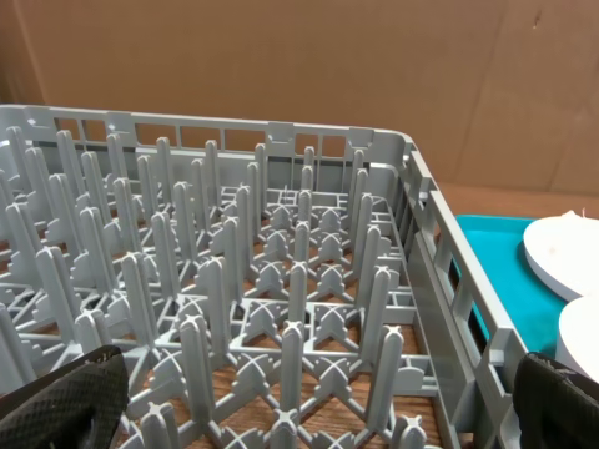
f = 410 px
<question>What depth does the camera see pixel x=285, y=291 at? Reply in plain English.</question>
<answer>Along the camera's viewing axis, pixel x=285, y=291 is 13.5 in out.</answer>
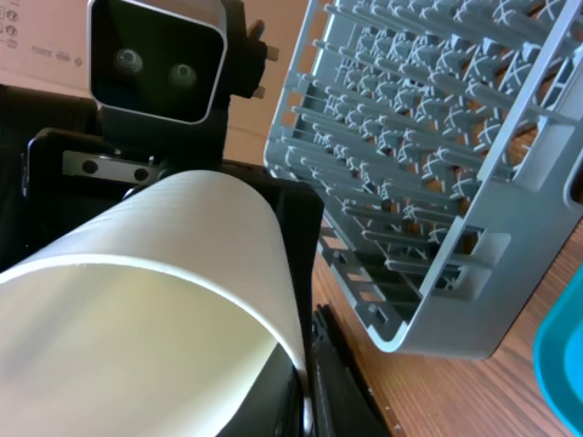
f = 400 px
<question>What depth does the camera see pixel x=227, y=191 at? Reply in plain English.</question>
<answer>Along the camera's viewing axis, pixel x=227, y=191 is 4.8 in out.</answer>
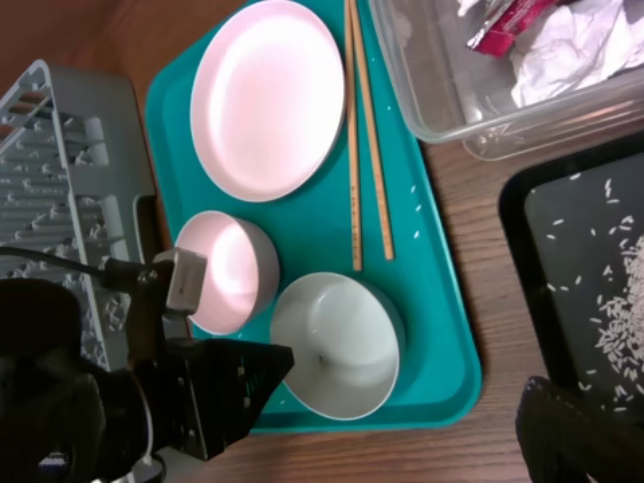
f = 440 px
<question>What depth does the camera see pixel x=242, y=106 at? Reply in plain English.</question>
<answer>Along the camera's viewing axis, pixel x=242, y=106 is 17.3 in out.</answer>
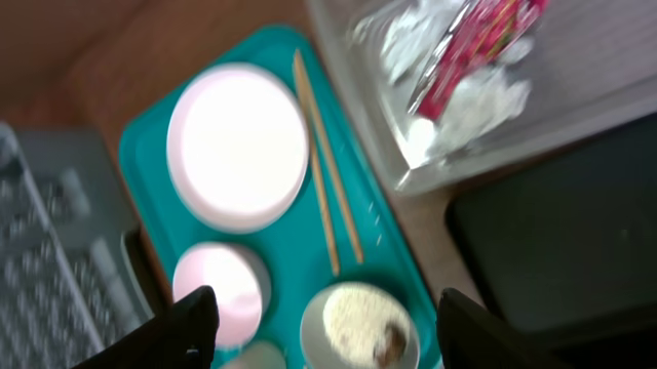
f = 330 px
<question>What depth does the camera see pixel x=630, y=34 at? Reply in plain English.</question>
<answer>Along the camera's viewing axis, pixel x=630, y=34 is 10.6 in out.</answer>
